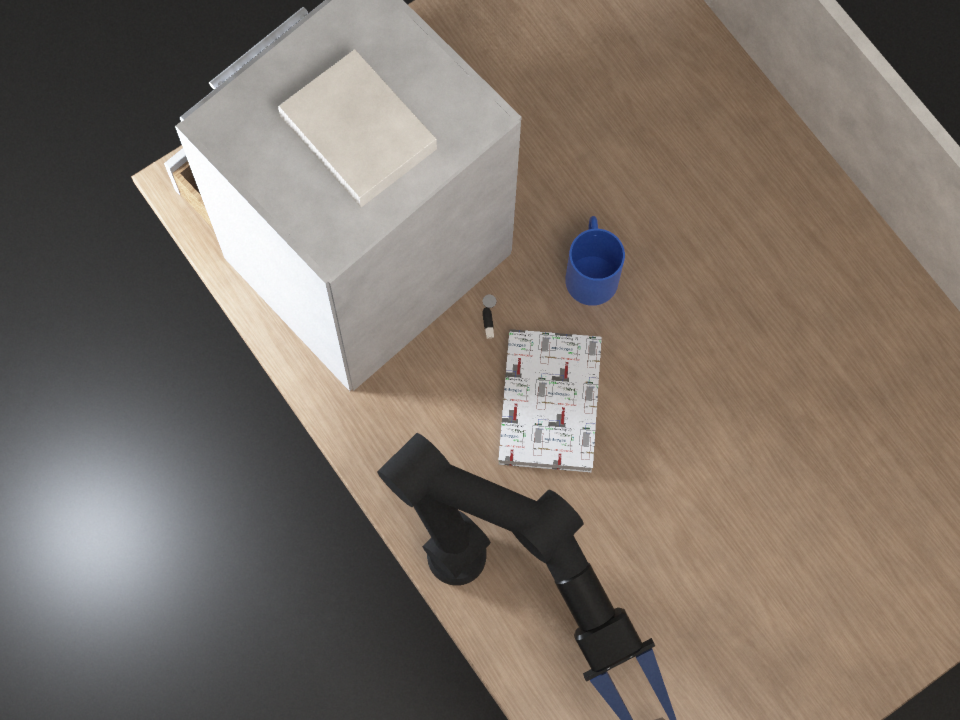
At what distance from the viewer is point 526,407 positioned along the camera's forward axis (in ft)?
8.577

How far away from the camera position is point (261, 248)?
2379 mm

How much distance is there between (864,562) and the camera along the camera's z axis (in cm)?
258.0

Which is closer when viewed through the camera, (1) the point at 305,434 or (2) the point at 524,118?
(2) the point at 524,118

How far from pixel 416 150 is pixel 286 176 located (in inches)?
6.67

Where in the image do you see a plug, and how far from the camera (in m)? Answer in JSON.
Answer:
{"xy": [488, 323], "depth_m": 2.668}

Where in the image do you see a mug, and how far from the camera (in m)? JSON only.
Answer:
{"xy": [594, 265], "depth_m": 2.707}

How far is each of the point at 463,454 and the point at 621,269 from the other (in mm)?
361

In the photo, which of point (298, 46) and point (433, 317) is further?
point (433, 317)

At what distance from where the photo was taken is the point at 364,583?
10.398 ft

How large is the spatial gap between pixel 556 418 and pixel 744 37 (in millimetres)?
696

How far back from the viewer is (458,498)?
2.270m

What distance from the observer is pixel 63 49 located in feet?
11.394

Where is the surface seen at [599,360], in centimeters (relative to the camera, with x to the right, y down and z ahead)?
(17.9, 0.1, 263.6)

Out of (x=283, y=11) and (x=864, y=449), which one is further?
(x=283, y=11)

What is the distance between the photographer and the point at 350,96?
2225mm

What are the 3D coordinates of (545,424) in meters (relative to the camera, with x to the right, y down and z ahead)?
(0.097, 0.095, 2.607)

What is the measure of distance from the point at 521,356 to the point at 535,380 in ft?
0.140

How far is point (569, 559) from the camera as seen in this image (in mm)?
2306
